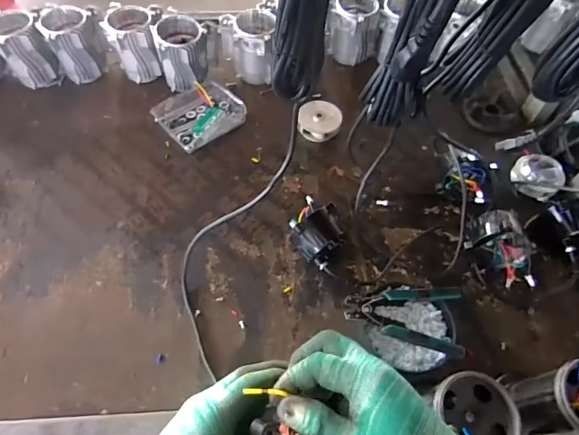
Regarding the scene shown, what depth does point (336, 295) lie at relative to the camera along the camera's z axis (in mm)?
712

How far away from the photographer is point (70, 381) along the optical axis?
0.633 m

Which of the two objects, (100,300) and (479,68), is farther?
(100,300)

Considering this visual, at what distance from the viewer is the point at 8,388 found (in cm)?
61.7

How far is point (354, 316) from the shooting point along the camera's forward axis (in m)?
0.637

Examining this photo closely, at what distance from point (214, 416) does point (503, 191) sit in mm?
773

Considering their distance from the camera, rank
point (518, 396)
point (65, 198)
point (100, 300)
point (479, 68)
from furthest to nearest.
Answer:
1. point (65, 198)
2. point (100, 300)
3. point (518, 396)
4. point (479, 68)

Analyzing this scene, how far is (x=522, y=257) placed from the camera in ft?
2.334

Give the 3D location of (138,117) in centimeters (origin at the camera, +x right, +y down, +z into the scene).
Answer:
(-33.2, -21.8, 89.7)

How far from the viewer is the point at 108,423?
0.602 meters

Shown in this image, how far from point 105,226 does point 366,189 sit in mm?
516

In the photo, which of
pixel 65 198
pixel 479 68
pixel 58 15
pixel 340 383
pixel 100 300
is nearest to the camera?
pixel 340 383

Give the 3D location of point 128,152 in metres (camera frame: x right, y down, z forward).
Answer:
(-0.336, -0.135, 0.855)

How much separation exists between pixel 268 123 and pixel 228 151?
4.32 inches

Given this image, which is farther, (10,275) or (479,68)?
(10,275)

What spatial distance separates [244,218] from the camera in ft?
2.566

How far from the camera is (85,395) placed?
0.625 metres

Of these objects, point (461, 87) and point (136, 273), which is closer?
point (461, 87)

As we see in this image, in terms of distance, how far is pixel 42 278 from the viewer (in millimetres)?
718

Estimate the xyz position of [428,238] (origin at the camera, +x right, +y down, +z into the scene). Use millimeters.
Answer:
(263, 41, 777)

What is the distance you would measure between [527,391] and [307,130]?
0.608 meters

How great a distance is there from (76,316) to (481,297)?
68.7 centimetres

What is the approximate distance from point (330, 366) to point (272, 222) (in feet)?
1.588
